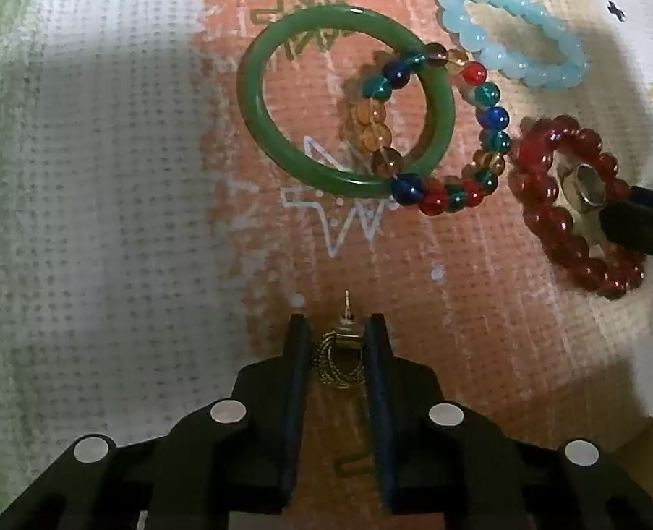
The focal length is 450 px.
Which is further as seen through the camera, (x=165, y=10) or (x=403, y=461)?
(x=165, y=10)

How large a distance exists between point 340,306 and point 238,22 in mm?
101

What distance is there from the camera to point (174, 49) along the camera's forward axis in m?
0.128

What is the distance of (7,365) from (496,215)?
16.0cm

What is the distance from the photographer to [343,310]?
0.125 metres

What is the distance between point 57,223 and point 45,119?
3.5 cm

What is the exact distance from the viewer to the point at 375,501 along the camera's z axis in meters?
0.117

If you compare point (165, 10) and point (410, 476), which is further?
point (165, 10)

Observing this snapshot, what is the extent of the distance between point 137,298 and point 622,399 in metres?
0.177

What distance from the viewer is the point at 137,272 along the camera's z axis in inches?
4.47

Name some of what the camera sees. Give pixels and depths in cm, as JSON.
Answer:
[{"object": "small gold earring", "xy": [337, 361], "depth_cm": 12.2}]

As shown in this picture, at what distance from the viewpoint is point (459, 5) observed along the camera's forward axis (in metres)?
0.159

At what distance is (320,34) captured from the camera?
0.141 metres

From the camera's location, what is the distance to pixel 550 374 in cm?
13.7

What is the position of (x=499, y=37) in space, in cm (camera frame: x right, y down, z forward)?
(7.4, -9.5, 16.1)

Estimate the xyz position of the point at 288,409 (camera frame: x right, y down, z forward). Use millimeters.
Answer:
(-7, 28, 83)

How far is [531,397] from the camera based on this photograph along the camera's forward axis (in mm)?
134

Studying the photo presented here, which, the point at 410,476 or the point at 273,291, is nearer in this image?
the point at 410,476
